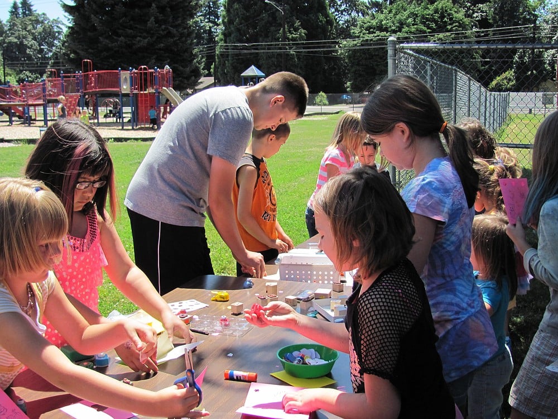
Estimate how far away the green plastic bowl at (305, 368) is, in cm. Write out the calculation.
Edge pixels: (277, 357), (338, 357)
Physical span ≈ 20.4 cm
Span in the image = 338 - 277 = 61 px
Focal length ≈ 520 px
Distance from the camera = focal length · physical span / span in the image = 520 · 20.4 / 61 = 173.9 cm
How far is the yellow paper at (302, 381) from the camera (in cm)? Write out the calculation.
Edge pixels: (270, 374), (335, 383)
Physical span ≈ 21.8 cm
Span in the image = √((335 - 270)² + (383 - 374)²) = 66 px
Distance from the camera = focal length · physical span / span in the image = 520 · 21.8 / 66 = 171.8 cm
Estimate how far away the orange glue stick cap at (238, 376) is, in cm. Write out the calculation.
Edge pixels: (223, 374), (257, 378)
Physical span ≈ 11.1 cm
Span in the image = √((257 - 223)² + (378 - 374)²) = 34 px
Distance from the camera = focal length · physical span / span in the image = 520 · 11.1 / 34 = 169.8 cm
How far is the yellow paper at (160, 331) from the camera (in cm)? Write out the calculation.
Edge pixels: (137, 310), (166, 355)
Physical span ≈ 20.6 cm
Span in the image = √((166 - 137)² + (355 - 310)²) = 54 px
Distance from the camera = focal length · physical span / span in the image = 520 · 20.6 / 54 = 198.4 cm
